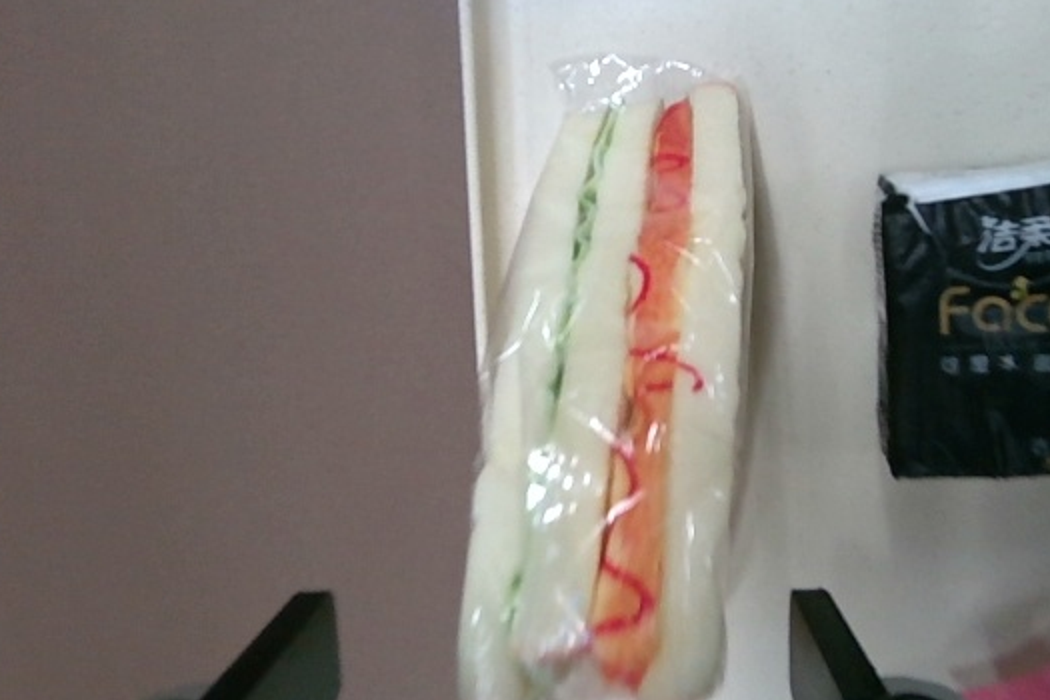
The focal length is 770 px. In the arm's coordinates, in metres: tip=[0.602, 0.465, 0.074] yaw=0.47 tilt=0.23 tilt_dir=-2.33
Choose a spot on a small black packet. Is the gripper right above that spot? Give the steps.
Small black packet: at (1005, 317)
Where the gripper would land: (570, 597)
Offset right in the image ≈ 0.088 m
Offset up in the image ≈ 0.050 m
Image right, in the arm's axes = (cos(yaw), sin(yaw)) = (cos(0.47), sin(0.47)) = (0.892, 0.453)
Image up, in the arm's axes = (-sin(yaw), cos(yaw)) = (-0.453, 0.892)
Move = offset right × image right + offset up × image up = 0.088 × (0.892, 0.453) + 0.050 × (-0.453, 0.892) = (0.056, 0.084) m
Target = tip + move = (0.602, 0.465) + (0.056, 0.084) = (0.658, 0.549) m
Distance to move = √(0.056² + 0.084²) = 0.101 m
Lined up (within 0.02 m)? 0.101 ≥ 0.02, so no
